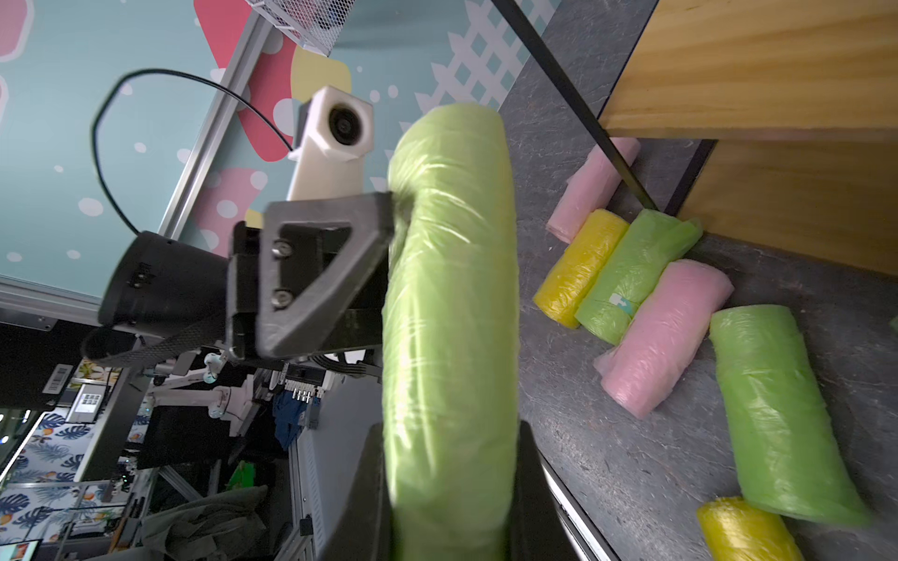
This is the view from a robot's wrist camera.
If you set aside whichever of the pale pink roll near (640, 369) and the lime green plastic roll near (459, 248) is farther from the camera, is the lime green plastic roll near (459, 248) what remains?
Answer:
yes
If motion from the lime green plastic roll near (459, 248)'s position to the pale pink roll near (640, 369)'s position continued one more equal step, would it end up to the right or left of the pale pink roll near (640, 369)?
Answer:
right
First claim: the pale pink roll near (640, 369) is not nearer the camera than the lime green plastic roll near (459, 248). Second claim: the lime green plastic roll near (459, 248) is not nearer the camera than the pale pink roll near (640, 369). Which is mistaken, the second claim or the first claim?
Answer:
the second claim
